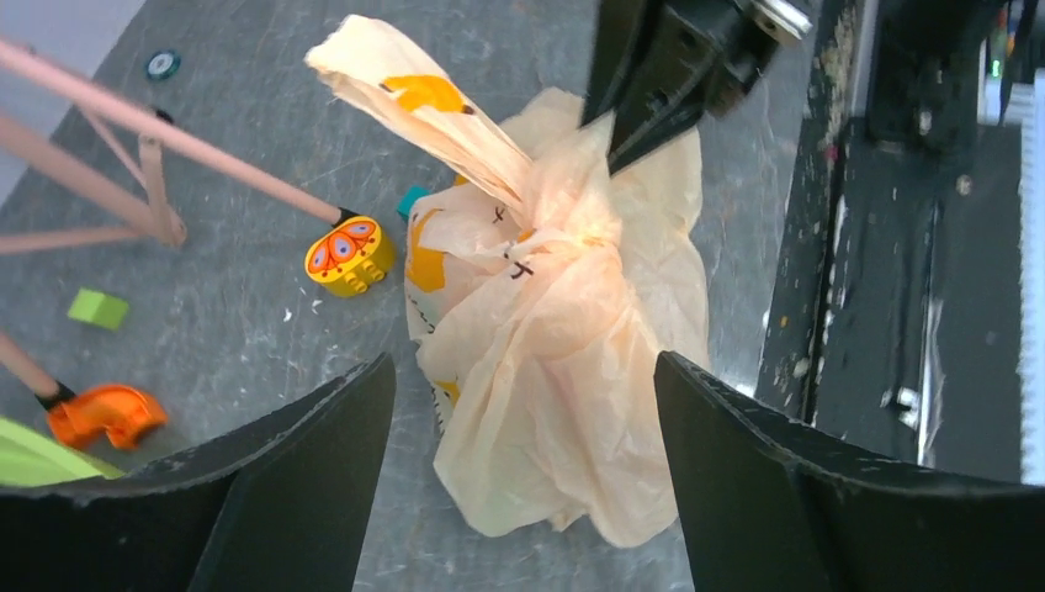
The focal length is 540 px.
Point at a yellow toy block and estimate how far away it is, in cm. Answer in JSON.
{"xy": [350, 259], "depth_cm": 39.3}
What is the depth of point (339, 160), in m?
0.469
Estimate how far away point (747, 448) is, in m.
0.086
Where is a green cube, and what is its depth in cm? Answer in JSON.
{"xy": [99, 308], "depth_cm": 42.4}
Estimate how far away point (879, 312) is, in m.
0.352
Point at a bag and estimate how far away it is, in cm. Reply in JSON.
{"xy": [556, 284], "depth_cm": 20.7}
